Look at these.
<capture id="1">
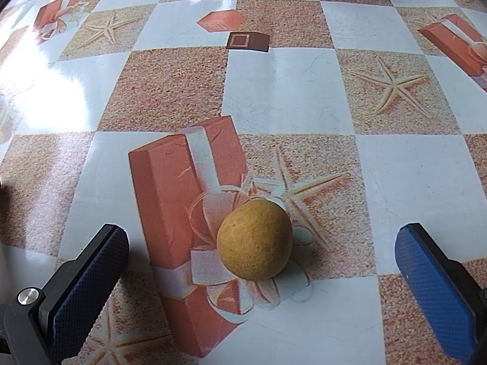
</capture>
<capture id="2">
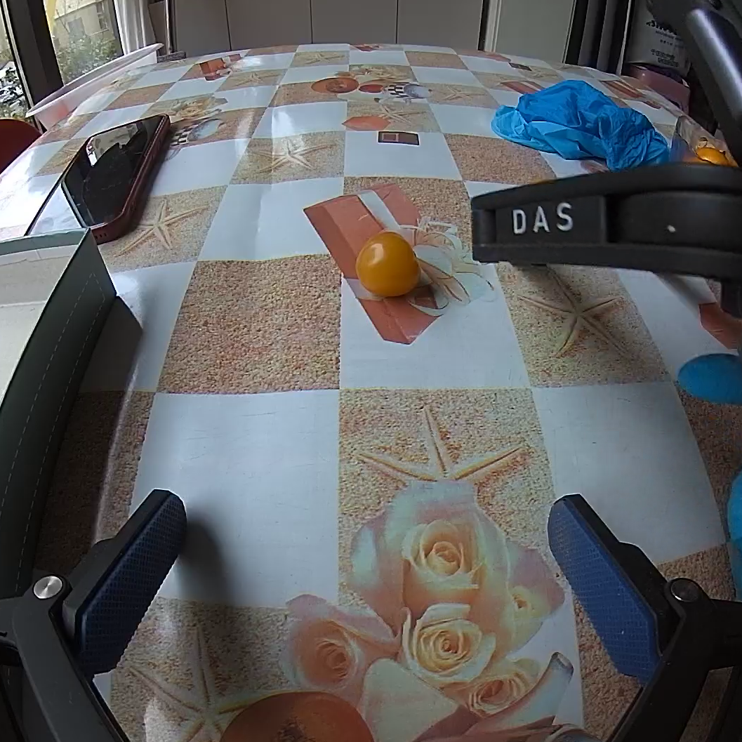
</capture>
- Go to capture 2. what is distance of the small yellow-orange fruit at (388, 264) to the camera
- 0.147 m
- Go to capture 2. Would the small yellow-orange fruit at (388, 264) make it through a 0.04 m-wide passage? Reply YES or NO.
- YES
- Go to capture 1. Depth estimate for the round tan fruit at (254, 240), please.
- 0.093 m
